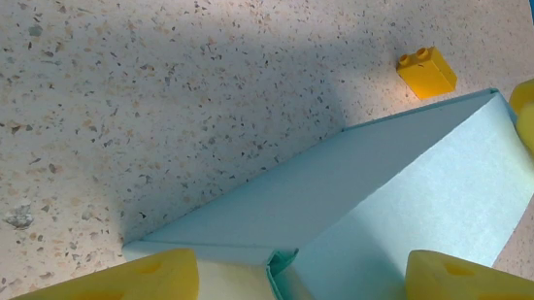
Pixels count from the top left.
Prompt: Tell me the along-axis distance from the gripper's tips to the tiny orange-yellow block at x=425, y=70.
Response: Around 22.0 cm to go.

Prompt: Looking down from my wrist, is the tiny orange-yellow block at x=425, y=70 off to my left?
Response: No

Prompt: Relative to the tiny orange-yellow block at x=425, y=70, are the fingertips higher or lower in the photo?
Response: In the photo, the fingertips appear lower than the tiny orange-yellow block at x=425, y=70.

